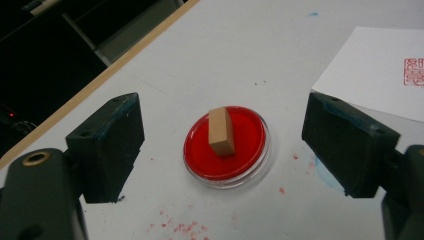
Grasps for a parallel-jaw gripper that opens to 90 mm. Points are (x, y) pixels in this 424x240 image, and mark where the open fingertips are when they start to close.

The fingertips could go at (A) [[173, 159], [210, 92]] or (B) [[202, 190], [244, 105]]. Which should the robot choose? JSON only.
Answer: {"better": "B", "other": "misses"}

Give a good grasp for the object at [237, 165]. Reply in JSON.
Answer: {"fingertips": [[182, 170], [267, 116]]}

